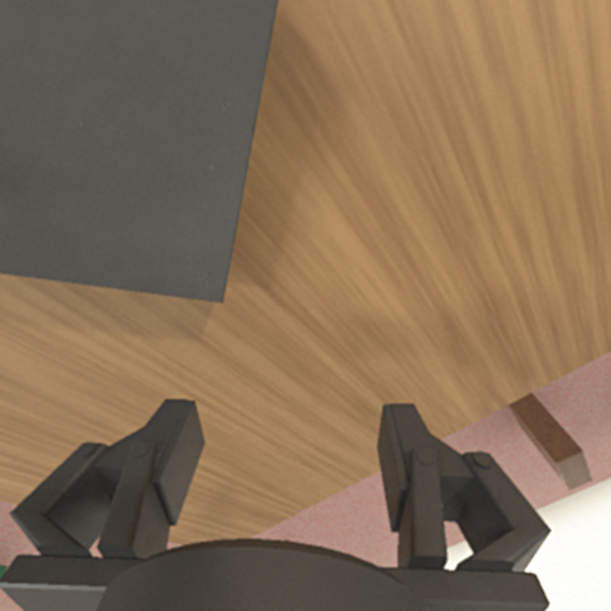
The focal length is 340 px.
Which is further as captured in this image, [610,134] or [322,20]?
[610,134]

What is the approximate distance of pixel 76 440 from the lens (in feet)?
0.73

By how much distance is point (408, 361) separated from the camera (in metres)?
0.23

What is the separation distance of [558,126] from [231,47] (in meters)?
0.15

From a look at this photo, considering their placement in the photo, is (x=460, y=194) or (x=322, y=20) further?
(x=460, y=194)

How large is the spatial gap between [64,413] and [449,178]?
0.831 feet

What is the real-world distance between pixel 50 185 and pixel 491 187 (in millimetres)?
185

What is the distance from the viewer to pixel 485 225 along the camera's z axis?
0.18 meters

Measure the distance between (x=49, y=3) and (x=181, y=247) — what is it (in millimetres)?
74

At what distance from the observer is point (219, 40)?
0.10m

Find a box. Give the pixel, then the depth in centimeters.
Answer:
(62, 94), 10.1 centimeters

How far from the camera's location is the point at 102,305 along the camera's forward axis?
168mm

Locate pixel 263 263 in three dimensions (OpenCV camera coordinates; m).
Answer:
(-0.021, -0.021, 0.168)

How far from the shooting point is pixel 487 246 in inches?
7.27

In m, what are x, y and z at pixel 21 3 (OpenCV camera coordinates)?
(-0.074, -0.079, 0.089)

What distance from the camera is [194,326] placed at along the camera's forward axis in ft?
0.60

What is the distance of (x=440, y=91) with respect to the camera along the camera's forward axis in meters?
0.14
